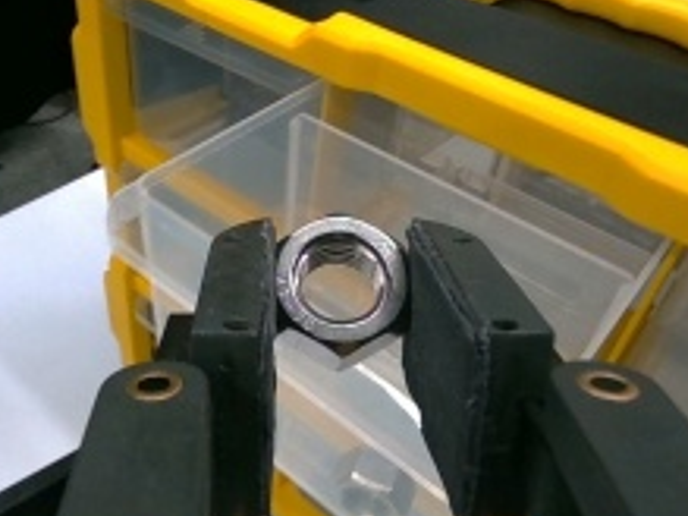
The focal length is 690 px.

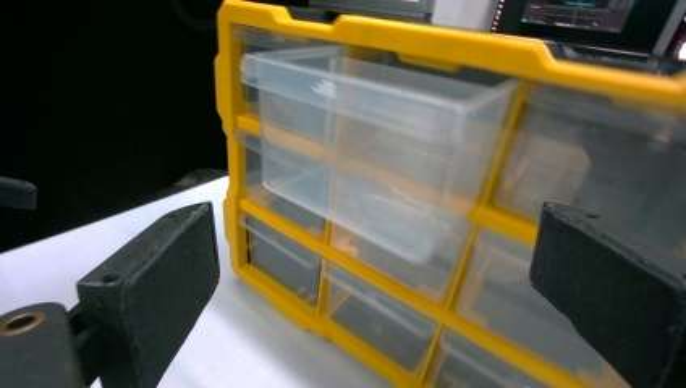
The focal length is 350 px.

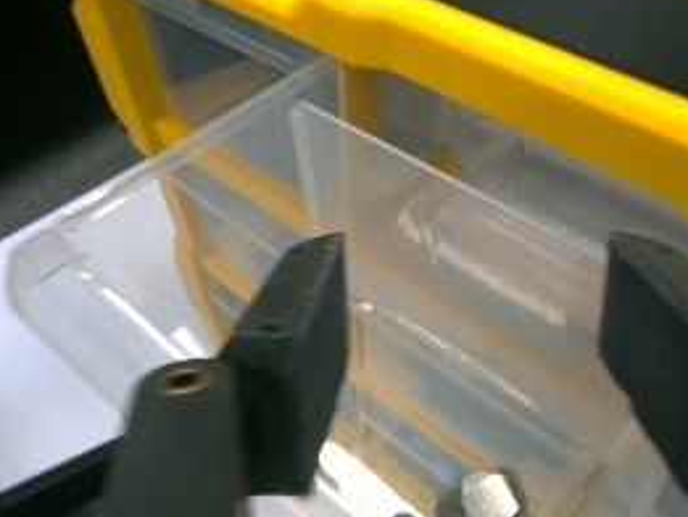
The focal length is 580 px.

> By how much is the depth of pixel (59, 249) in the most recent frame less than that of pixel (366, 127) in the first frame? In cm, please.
11.8 cm
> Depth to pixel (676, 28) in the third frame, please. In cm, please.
12.7 cm
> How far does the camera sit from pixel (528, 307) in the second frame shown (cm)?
23.3 cm
